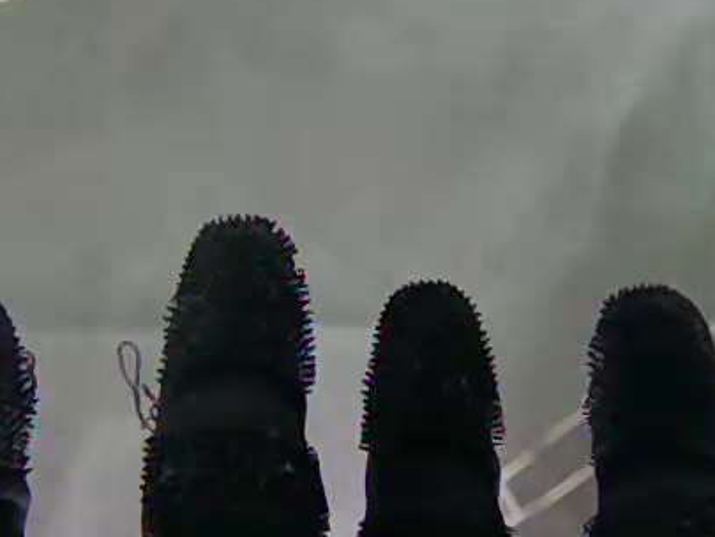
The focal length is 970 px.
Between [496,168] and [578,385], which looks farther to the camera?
[578,385]

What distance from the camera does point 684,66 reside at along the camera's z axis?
0.714 metres

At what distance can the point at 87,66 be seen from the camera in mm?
527

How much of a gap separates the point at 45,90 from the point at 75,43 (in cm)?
3.0

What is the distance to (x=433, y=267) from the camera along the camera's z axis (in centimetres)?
64.6

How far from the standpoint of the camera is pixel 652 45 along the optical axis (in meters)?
0.702

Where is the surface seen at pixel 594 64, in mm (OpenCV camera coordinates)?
(173, -148, 682)

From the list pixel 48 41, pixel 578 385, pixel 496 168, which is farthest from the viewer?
pixel 578 385

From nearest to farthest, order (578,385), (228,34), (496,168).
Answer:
(228,34), (496,168), (578,385)

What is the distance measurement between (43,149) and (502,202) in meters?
0.303

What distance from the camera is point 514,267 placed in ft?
2.211

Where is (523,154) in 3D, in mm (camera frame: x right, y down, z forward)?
(117, -80, 666)

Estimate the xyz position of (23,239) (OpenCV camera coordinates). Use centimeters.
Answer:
(-17.3, -1.6, 52.0)

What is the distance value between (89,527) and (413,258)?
0.252 meters

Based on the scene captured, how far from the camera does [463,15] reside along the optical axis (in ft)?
2.083

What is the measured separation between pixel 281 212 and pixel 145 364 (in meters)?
0.118

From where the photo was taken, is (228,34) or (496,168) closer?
(228,34)

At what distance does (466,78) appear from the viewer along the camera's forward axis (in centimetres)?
64.0

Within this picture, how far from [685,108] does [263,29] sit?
1.122ft

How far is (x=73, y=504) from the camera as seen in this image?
544mm

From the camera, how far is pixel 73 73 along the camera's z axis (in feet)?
1.721

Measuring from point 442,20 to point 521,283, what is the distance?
19.2cm

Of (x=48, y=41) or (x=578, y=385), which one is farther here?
(x=578, y=385)
